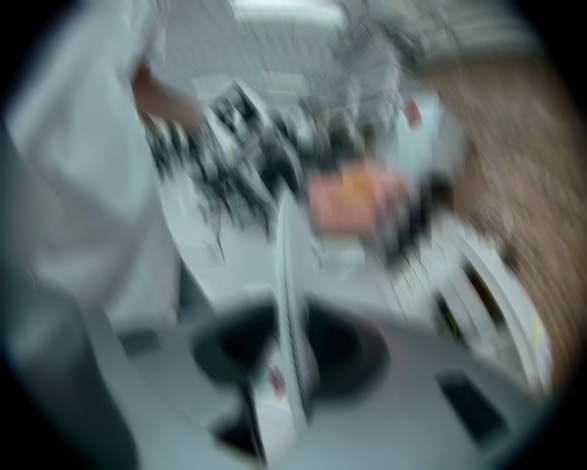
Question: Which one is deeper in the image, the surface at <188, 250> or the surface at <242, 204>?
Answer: the surface at <242, 204>

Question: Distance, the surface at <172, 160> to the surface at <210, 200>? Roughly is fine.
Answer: 11 ft

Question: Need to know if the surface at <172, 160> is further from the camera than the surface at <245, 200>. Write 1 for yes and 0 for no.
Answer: 1

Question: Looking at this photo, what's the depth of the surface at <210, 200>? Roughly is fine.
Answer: 6 ft

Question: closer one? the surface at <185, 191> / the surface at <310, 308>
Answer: the surface at <310, 308>

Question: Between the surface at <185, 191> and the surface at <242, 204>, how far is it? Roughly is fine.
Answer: 4 ft

